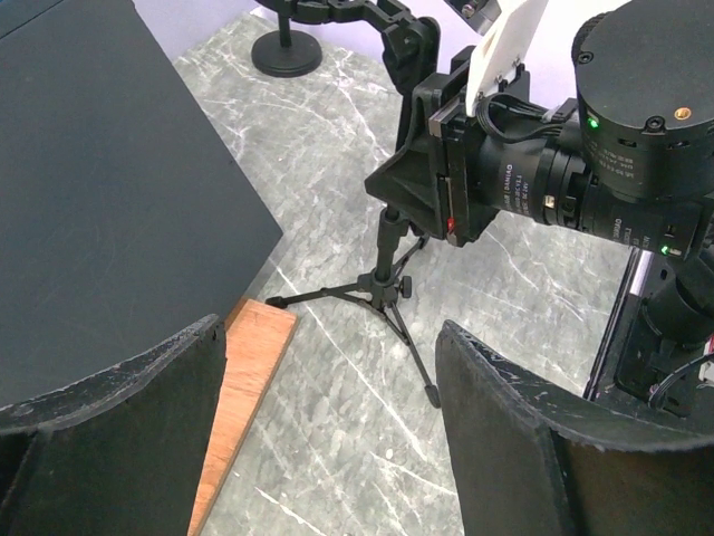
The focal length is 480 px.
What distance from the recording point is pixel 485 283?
0.531 metres

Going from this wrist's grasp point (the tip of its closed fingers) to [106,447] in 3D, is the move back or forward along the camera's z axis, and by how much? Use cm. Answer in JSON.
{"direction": "back", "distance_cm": 7.7}

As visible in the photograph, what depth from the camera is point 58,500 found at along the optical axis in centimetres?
6.0

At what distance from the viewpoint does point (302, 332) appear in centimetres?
48.8

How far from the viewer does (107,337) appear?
1.185 ft

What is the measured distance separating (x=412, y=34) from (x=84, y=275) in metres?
0.275

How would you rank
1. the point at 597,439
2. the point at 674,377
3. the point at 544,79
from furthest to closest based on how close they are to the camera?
the point at 544,79 → the point at 674,377 → the point at 597,439

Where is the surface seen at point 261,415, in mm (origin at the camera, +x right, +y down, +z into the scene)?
(-87, 135, 438)

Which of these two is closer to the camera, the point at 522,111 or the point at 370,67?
the point at 522,111

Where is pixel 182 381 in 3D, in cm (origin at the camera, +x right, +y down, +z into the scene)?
(-3.9, 2.5, 10.5)

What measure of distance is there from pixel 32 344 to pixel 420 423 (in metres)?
0.315

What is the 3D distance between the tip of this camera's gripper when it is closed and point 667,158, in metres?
0.127

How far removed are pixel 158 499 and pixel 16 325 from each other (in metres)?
0.283

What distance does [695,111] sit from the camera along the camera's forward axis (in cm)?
14.8

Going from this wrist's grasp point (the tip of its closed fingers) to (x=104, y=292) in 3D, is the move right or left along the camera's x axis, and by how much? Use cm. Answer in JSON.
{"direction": "left", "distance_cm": 18.1}

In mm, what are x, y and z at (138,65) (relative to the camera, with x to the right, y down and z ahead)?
(-168, -156, 367)

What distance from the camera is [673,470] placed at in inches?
1.81

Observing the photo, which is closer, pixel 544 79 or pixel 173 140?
pixel 173 140

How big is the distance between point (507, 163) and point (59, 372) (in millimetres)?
324

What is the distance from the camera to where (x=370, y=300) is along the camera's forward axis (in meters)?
0.493

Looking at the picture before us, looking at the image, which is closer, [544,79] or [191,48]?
[544,79]

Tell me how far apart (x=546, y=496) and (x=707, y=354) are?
1.697ft

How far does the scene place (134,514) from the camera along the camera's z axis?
0.269ft

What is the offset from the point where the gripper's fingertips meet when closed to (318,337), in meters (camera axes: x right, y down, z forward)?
(-0.031, 0.052, 0.336)

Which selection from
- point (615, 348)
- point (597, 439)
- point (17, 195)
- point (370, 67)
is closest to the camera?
point (597, 439)

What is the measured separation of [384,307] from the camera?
1.622 feet

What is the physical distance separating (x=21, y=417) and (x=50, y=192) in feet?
0.999
